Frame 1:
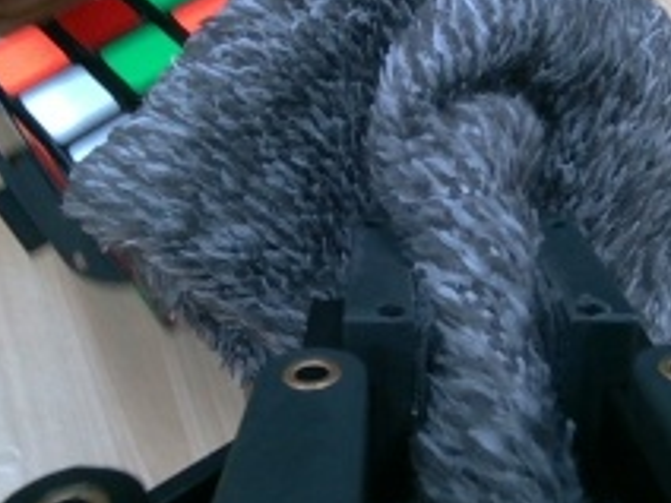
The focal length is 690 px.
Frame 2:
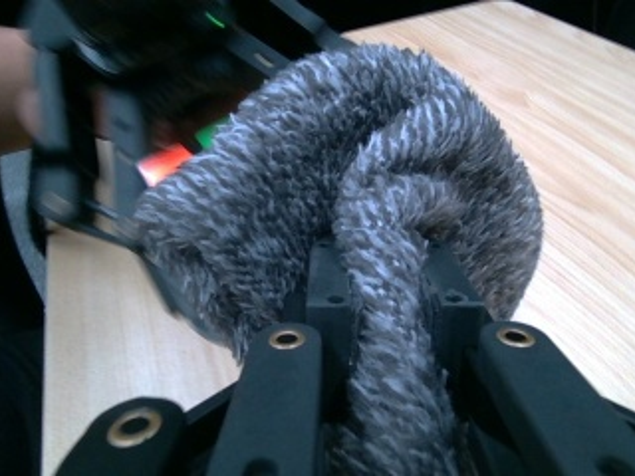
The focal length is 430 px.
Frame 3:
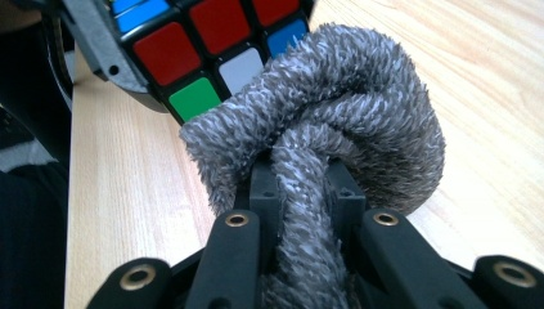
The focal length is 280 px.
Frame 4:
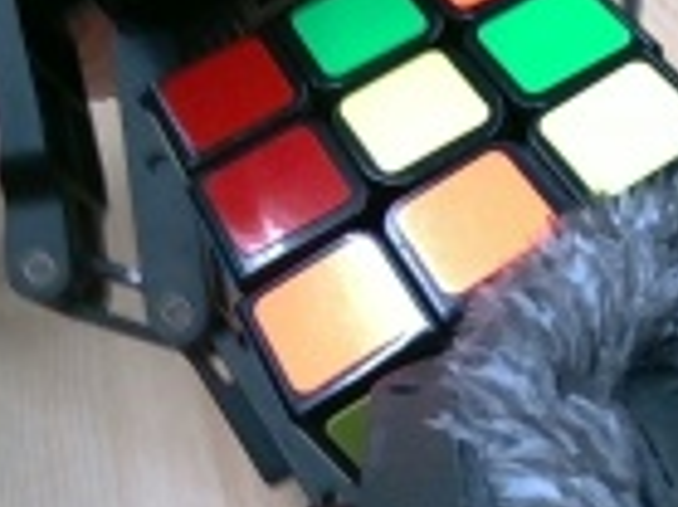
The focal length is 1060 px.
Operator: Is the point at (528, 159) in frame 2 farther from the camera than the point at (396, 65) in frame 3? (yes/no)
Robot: Yes
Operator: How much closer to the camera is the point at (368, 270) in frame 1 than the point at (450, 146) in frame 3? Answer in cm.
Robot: 11.9 cm
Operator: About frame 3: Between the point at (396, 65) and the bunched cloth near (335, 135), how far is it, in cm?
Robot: 2.8 cm
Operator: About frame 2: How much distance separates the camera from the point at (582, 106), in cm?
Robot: 38.4 cm
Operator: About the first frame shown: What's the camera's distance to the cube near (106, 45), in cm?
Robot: 15.2 cm
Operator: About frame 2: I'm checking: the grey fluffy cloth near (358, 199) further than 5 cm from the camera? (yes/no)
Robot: Yes
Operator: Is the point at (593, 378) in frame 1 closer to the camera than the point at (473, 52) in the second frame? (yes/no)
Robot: Yes
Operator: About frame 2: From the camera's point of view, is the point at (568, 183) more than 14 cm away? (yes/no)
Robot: Yes
